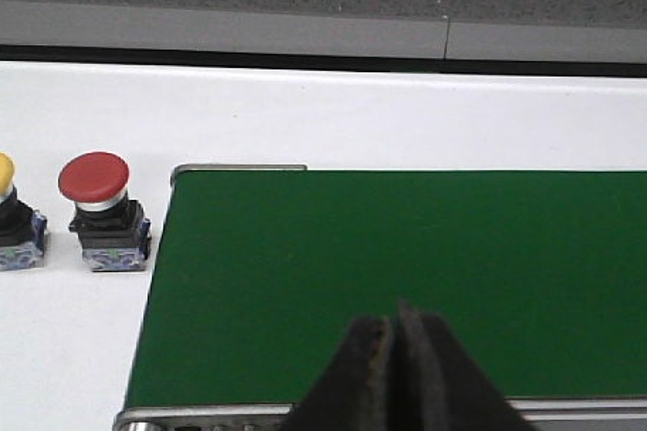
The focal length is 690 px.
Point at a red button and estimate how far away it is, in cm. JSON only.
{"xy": [95, 176], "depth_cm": 40.1}
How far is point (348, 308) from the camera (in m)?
0.36
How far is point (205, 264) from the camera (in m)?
0.37
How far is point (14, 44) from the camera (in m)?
0.58
